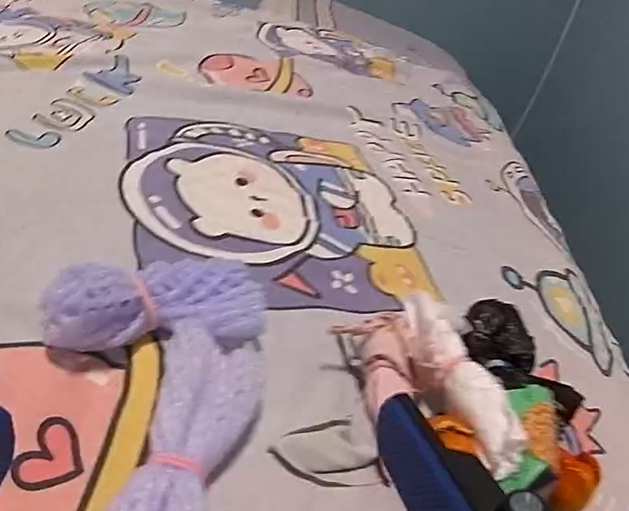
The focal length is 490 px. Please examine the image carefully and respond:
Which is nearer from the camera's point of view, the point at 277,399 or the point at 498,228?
the point at 277,399

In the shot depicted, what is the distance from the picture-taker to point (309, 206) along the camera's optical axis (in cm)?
42.7

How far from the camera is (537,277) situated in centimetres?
49.5

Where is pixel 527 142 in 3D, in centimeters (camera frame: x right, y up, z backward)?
(76.1, 38.5, -155.9)

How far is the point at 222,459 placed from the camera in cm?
22.3

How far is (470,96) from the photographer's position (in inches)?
38.28

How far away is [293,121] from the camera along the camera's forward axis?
1.801ft

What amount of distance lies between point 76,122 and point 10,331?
0.25 meters

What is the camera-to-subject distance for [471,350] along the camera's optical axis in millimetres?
336

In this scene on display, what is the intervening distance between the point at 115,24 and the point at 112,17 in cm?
3.4

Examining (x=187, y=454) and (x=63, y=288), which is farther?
(x=63, y=288)

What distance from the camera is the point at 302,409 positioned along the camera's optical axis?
0.878ft

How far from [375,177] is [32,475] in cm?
42.6

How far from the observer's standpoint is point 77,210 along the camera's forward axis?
320 millimetres

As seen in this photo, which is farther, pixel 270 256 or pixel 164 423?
pixel 270 256

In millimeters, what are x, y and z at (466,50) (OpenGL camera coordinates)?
(552, 687, -1513)

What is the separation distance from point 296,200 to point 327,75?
0.37 metres

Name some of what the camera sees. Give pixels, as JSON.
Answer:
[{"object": "long purple foam net", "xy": [171, 448]}]
